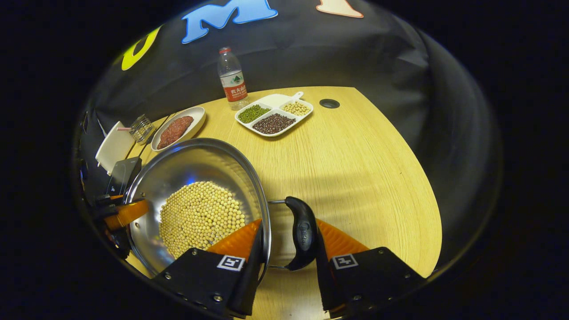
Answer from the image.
dist the divided dish @ (273, 116) to the spot at pixel (238, 99)? Use millimeters.
approx. 138 millimeters
The spot at pixel (299, 72) to the table @ (364, 160), how far? Use millimeters.
approx. 393 millimeters
Now determine: the table @ (364, 160) or the spot at pixel (362, 91), which is farther from the camera?
the spot at pixel (362, 91)
is the divided dish @ (273, 116) closer than 190 millimeters to the camera
nope
